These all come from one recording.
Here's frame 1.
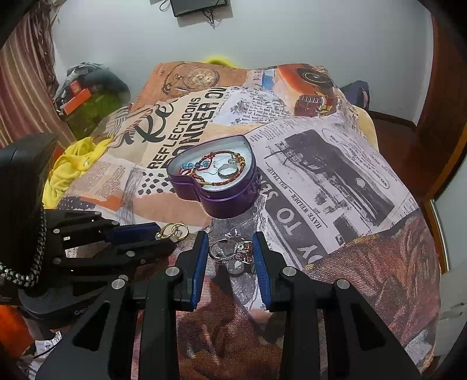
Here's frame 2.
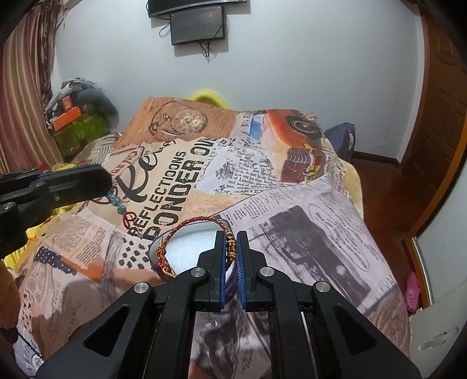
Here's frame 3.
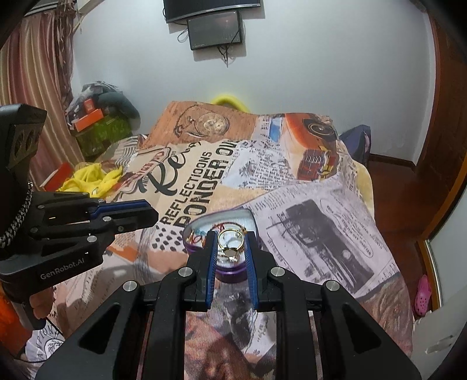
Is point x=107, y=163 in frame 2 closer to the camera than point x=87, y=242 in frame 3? No
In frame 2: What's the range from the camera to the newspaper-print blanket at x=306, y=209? 0.249 m
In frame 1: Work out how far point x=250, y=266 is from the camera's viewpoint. 0.135 m
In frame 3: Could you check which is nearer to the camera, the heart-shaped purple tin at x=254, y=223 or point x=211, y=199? The heart-shaped purple tin at x=254, y=223
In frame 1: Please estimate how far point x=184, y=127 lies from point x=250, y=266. 0.278 m
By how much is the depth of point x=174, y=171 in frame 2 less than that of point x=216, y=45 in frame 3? 0.654 m
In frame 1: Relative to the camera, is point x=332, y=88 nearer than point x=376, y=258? No
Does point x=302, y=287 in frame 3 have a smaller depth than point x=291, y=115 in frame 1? Yes
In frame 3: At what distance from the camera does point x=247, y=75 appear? 1.160 m
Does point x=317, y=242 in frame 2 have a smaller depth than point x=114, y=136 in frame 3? Yes
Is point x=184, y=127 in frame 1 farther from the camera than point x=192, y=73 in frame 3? No
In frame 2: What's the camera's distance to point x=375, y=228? 0.886 m
